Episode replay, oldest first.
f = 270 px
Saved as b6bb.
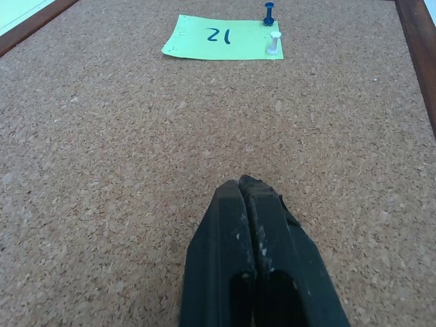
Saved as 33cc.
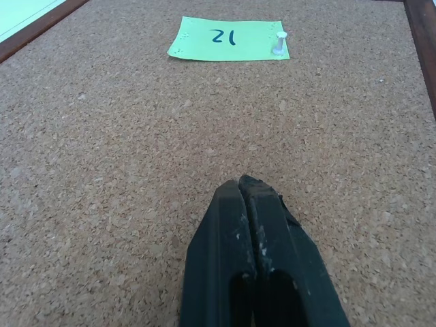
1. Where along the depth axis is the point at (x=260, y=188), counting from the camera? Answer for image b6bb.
3.5 in.
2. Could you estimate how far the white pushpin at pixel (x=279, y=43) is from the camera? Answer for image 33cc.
6.4 in.
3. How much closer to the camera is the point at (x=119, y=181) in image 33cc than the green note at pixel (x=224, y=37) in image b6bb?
2.7 in.
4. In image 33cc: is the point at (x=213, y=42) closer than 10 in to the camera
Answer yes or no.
Yes.
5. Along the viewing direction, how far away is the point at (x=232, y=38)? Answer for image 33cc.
7.1 in.
